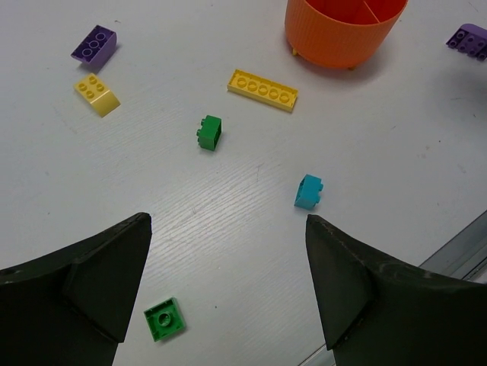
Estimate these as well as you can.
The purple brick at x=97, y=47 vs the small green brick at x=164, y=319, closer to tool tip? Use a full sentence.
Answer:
Out of the purple brick at x=97, y=47 and the small green brick at x=164, y=319, the TCP is closer to the small green brick.
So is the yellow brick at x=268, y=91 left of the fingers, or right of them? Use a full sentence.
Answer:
With respect to the fingers, the yellow brick at x=268, y=91 is located on the right.
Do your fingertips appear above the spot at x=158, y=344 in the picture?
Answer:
Yes.
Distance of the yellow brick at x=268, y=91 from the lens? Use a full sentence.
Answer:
The yellow brick at x=268, y=91 is at a depth of 16.5 inches.
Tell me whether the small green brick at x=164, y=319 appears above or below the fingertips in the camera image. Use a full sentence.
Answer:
The small green brick at x=164, y=319 appears below the fingertips in the camera image.
